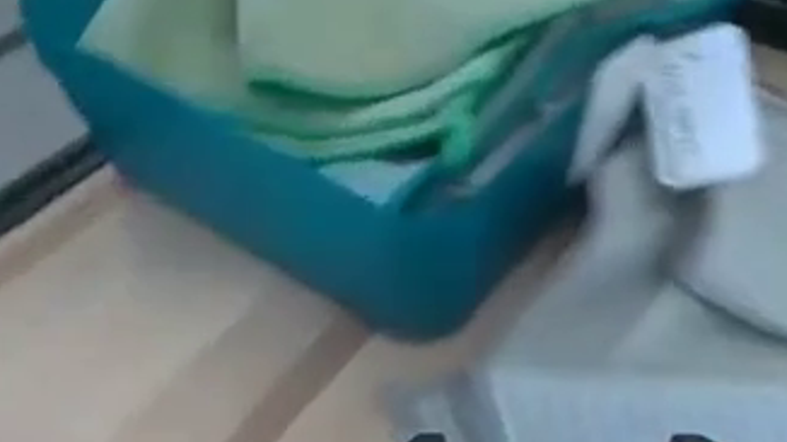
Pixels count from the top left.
### In the real world, how wide is the small white tag located at (698, 90)? Roughly is fine.
About 3 centimetres

### How much does the small white tag located at (698, 90) measure along its longest side? Roughly is fine.
About 5 centimetres

